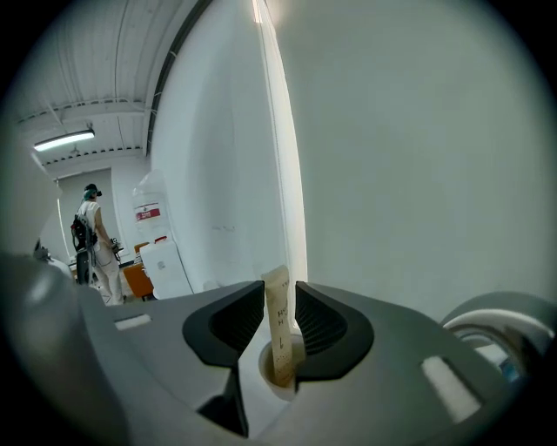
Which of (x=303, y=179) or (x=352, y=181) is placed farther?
(x=303, y=179)

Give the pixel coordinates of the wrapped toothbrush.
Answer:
[279, 318]

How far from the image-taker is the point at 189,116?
0.34 meters

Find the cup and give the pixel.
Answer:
(286, 388)

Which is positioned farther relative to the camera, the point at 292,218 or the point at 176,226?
the point at 176,226

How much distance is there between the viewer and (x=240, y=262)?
27.9 cm

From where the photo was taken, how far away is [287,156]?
0.31m

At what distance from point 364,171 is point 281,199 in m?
0.19

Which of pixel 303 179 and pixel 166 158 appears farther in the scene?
pixel 166 158

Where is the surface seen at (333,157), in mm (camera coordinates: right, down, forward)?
(120, -132, 260)

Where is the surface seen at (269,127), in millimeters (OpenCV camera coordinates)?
(-22, -211, 272)

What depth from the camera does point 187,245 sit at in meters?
0.59

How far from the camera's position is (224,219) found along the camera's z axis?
0.899 ft

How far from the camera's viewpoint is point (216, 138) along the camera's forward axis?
247mm

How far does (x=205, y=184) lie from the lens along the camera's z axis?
0.997ft

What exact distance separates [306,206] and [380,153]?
200 mm

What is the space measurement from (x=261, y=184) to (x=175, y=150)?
0.56m

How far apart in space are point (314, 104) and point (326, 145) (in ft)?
0.36

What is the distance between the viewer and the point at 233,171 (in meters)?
0.24
